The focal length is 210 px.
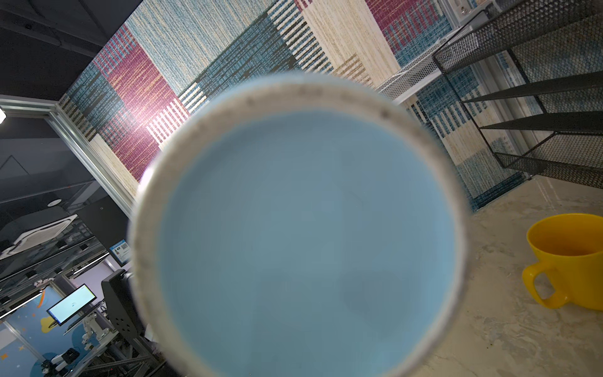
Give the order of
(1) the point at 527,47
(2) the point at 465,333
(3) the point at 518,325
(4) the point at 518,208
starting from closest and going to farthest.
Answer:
1. (3) the point at 518,325
2. (2) the point at 465,333
3. (1) the point at 527,47
4. (4) the point at 518,208

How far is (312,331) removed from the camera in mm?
70

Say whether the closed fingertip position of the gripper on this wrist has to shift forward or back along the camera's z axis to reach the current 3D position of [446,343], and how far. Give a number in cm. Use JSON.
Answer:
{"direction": "forward", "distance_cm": 26.8}

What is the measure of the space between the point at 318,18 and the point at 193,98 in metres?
0.395

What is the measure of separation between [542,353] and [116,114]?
3.363 ft

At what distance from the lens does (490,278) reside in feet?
1.319

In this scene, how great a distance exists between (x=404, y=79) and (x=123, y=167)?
85.0cm

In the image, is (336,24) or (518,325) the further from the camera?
(336,24)

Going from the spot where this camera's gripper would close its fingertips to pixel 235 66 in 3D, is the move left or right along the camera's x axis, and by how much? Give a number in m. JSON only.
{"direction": "left", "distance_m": 0.171}

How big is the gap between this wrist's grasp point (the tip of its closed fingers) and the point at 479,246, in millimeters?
554

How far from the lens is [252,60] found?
0.575 m

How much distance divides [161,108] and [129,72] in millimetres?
123

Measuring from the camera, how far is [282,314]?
8.6 cm

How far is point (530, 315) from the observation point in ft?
1.063

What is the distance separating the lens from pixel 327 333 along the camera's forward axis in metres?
0.086

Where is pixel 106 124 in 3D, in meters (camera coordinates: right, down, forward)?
(-0.580, -0.175, 0.641)

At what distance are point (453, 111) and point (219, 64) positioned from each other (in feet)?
2.118

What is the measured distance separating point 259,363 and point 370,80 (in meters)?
0.623

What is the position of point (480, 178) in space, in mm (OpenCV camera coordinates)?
(518, -20, 602)

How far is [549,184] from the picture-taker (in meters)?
0.482

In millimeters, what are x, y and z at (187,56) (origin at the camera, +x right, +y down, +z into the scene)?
(-303, -334, 582)

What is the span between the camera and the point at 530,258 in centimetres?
38.8

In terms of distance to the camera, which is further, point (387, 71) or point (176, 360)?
point (387, 71)

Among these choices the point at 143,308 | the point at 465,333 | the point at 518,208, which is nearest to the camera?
the point at 143,308

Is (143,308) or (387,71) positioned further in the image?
(387,71)

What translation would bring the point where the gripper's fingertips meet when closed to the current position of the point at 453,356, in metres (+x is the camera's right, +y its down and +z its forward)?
(0.254, 0.209, 0.250)

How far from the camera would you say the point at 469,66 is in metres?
0.548
